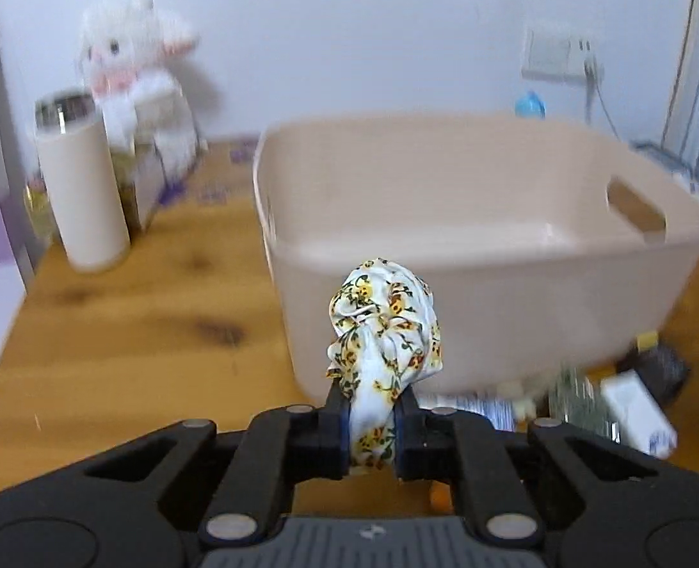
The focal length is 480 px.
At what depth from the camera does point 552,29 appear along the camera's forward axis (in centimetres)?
65.0

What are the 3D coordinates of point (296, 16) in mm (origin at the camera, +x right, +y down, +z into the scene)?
(-77, -362, 576)

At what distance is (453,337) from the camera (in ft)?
0.797

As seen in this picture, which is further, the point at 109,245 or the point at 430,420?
the point at 109,245

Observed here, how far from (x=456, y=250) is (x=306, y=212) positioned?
0.138 m

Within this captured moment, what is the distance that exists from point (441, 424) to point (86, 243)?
390mm

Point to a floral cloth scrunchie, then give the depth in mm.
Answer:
(383, 330), 143 mm

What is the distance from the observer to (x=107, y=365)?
1.029ft

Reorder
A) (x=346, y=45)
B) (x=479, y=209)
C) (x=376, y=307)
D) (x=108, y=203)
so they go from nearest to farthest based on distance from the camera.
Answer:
(x=376, y=307), (x=108, y=203), (x=479, y=209), (x=346, y=45)

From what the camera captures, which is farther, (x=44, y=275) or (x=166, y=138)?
(x=166, y=138)

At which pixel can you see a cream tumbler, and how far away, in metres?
[81,189], 0.357 metres

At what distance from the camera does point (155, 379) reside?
1.003 feet

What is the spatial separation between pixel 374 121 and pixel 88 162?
0.796 feet

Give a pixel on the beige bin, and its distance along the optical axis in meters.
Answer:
(475, 266), 0.211 meters

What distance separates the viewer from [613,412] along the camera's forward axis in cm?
26.4

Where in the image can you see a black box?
(660, 368)

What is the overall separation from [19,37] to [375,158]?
0.546 m

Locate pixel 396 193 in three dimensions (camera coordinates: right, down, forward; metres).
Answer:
(0.041, -0.079, 0.411)

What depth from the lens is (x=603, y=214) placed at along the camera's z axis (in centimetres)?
38.6

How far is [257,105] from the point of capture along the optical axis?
643mm

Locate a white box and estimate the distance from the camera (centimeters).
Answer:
(638,416), 25.8 centimeters

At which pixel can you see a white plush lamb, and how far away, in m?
(136,67), 0.470 m

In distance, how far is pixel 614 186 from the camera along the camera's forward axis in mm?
379
